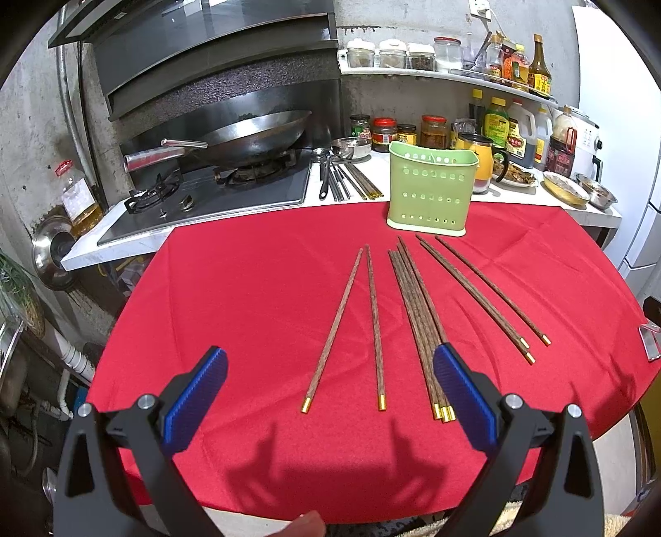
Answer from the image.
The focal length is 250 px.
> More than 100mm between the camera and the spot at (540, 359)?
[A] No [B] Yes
B
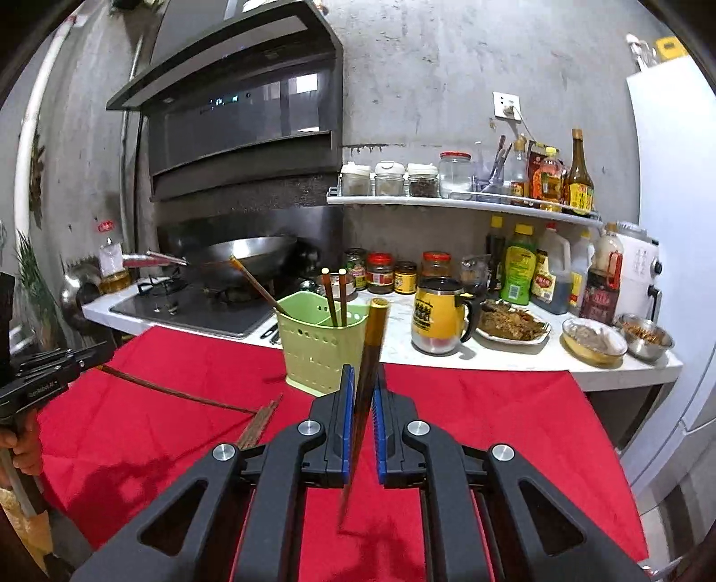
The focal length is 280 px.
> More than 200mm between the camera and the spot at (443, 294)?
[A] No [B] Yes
B
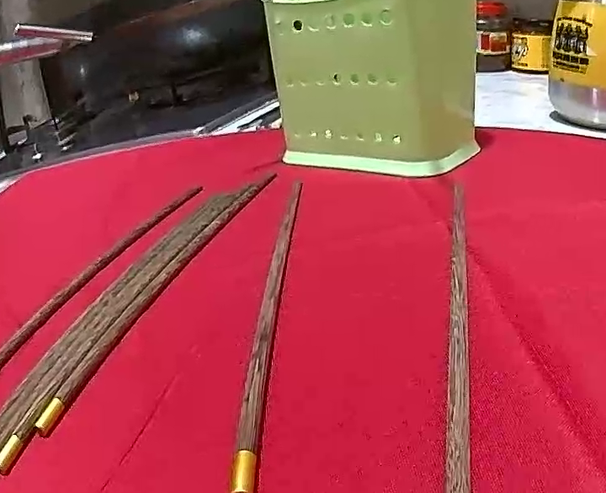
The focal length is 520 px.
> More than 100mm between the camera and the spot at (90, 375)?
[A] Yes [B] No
A
